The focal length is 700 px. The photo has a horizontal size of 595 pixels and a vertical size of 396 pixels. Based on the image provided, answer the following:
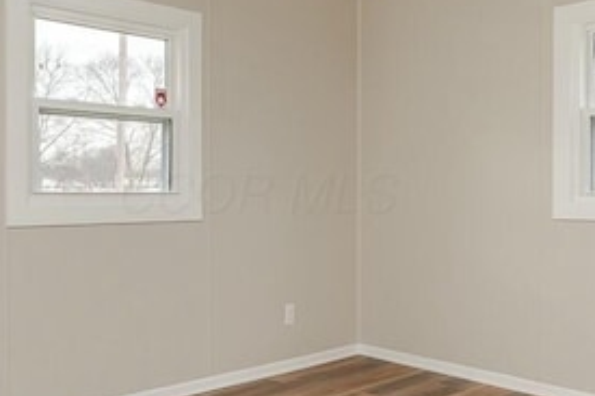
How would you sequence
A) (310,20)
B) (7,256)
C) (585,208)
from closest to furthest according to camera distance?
(7,256)
(585,208)
(310,20)

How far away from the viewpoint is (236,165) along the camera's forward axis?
14.1ft

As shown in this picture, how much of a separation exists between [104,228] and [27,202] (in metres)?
0.46

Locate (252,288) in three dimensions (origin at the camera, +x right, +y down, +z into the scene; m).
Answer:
(-0.30, 0.58, 4.41)

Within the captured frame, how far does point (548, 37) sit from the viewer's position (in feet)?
13.4

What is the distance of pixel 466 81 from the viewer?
4486 mm

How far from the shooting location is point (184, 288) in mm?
4032

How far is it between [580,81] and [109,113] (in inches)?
103

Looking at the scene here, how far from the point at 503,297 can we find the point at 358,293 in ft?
3.71

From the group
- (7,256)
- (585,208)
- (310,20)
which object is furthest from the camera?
(310,20)

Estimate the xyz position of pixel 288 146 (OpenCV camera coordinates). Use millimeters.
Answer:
(-66, -345, 4603)

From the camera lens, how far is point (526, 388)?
420 cm

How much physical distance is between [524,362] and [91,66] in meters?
3.03

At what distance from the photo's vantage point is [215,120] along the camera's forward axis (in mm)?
4149

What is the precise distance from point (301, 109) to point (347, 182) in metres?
0.69

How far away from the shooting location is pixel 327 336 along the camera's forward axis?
491 centimetres

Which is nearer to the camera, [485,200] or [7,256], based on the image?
[7,256]

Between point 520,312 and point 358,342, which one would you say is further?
point 358,342

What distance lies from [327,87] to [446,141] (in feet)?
2.95

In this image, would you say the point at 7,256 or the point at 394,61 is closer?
the point at 7,256

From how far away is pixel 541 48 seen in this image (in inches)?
162

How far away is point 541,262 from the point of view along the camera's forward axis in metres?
4.15

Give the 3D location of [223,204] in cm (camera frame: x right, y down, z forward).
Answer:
(-46, 4, 423)
